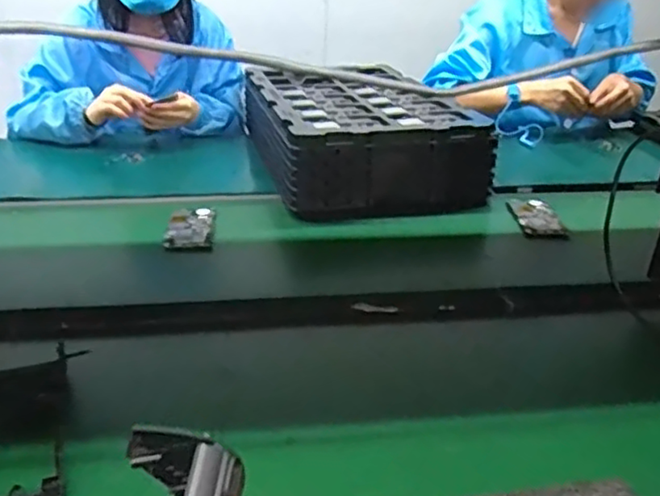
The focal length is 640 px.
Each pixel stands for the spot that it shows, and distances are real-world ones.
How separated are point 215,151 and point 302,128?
1.326 ft

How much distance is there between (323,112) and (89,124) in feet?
1.463

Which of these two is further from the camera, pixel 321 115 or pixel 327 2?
pixel 327 2

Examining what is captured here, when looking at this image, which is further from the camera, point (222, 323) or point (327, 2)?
point (327, 2)

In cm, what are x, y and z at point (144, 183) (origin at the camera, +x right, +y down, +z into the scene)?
(-33.5, -11.5, 115.5)

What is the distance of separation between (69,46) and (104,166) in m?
0.299

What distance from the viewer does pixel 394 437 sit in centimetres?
58.8

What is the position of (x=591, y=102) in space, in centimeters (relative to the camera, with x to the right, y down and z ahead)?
(54.2, -30.0, 132.8)

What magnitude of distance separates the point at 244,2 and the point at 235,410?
1.857 meters

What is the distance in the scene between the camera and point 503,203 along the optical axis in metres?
1.038

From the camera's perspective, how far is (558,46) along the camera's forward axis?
1393 mm

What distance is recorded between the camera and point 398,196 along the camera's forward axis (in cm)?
98.5

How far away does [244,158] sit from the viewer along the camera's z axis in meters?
1.294

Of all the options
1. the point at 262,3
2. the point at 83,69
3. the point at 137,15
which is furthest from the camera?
the point at 262,3

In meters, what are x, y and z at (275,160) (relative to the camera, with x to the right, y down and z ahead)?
(-0.092, -0.149, 1.089)

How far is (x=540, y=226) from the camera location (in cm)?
96.1

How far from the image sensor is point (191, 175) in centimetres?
120.5

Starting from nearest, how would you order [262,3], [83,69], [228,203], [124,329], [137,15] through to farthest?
1. [124,329]
2. [228,203]
3. [137,15]
4. [83,69]
5. [262,3]

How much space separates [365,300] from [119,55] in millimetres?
872

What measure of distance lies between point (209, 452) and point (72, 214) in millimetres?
837

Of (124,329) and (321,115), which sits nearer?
(124,329)

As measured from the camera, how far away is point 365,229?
98.9 centimetres

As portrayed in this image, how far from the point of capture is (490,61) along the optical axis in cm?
137.8
